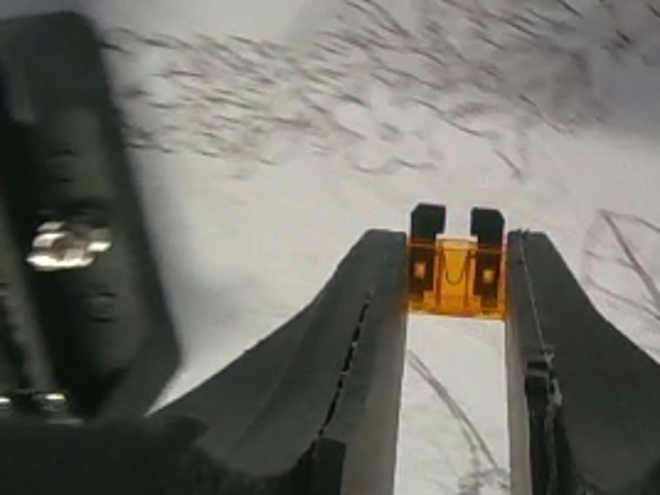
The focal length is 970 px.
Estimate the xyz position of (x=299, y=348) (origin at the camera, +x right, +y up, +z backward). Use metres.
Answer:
(-0.003, -0.010, -0.098)

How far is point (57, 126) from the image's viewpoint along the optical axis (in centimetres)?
19.2

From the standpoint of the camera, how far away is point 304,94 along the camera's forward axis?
0.629 ft

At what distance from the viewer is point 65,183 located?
0.645 ft

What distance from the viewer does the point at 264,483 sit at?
1.90 inches

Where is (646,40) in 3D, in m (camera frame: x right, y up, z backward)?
(0.059, 0.038, -0.171)

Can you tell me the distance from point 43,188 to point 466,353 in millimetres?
92

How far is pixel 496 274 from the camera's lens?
0.142m

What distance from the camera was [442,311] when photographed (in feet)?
0.474

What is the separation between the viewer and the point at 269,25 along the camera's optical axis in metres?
0.188

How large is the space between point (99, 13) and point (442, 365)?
10.1 cm

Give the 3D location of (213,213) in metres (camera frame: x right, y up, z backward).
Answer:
(-0.024, 0.008, -0.207)

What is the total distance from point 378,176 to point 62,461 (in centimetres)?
16.1

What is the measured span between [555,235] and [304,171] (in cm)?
5.2

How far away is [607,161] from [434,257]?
5.9 centimetres

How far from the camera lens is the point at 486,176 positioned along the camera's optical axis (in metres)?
0.190

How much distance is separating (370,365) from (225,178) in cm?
11.5

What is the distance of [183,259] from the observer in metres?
0.213
